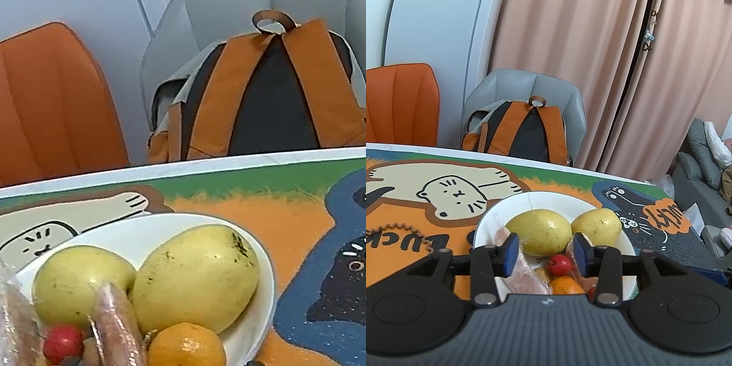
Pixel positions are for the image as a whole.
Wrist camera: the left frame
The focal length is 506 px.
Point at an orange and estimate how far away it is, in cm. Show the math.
Position in the image: (188, 360)
Edges: (146, 362), (226, 362)
Size in the image = 226 - 146 = 80 px
Physical size ≈ 4.0 cm
Depth = focal length · physical size / size in the image = 506 · 4.0 / 80 = 25.3 cm
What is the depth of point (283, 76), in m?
0.69
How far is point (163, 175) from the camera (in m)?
0.53
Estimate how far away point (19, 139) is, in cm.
115.7
